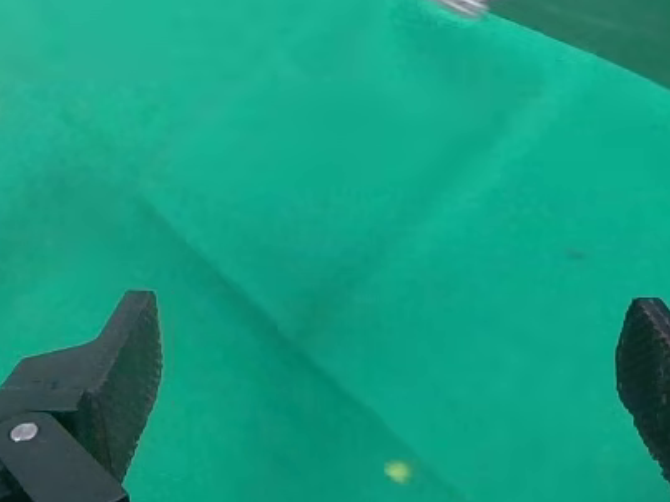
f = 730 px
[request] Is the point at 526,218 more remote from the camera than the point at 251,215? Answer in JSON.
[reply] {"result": false}
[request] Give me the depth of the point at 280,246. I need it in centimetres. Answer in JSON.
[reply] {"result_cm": 63}
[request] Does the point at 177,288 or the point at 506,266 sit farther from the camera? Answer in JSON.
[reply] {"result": "point at 177,288"}
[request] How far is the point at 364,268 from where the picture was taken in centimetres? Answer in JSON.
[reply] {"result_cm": 58}
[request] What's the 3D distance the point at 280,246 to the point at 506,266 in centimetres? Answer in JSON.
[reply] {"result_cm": 20}
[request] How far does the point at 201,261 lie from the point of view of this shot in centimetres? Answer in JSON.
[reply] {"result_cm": 66}
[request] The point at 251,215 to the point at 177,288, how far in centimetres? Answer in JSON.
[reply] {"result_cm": 10}
